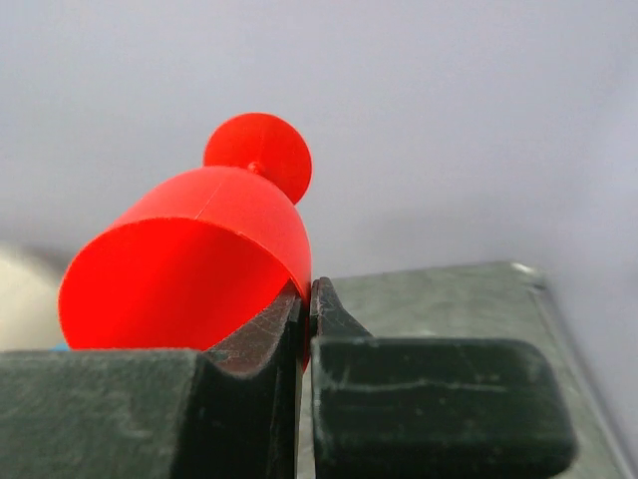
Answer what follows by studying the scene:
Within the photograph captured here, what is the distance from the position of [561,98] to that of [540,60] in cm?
6.8

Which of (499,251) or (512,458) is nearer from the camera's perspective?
(512,458)

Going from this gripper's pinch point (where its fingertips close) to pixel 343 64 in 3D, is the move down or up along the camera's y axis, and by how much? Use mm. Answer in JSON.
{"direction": "up", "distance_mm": 231}

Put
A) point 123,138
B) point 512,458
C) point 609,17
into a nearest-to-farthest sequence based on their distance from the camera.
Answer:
point 512,458 < point 609,17 < point 123,138

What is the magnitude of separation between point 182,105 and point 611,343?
0.703 meters

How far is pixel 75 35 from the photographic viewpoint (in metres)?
0.452

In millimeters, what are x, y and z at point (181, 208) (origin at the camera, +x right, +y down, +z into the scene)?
(-43, -9, 117)

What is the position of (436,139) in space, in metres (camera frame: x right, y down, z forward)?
(0.160, -0.142, 0.570)

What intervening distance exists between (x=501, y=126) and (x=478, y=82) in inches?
3.23

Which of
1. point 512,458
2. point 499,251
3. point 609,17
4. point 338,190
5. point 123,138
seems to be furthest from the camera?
point 499,251

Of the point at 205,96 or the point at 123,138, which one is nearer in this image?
the point at 205,96

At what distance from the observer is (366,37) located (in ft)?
1.512

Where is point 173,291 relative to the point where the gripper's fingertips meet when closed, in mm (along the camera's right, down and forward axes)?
(-61, 6, 16)

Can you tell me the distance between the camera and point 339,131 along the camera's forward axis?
0.556m

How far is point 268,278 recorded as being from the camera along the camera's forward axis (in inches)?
7.12

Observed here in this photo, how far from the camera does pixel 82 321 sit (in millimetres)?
132

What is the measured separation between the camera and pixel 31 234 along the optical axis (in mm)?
683

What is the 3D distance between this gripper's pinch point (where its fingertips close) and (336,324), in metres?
0.055

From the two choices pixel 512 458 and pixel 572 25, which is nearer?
pixel 512 458

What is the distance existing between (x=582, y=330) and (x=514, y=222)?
212 millimetres

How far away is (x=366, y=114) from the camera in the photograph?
1.764ft

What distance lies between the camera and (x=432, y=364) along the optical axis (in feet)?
0.107

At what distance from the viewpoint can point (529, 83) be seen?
50.5cm

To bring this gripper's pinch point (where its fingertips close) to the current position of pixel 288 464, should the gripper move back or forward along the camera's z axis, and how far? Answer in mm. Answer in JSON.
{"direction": "back", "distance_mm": 69}

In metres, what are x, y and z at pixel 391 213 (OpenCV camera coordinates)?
(0.113, -0.041, 0.683)

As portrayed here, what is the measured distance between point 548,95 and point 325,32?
307 millimetres

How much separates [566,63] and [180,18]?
18.47 inches
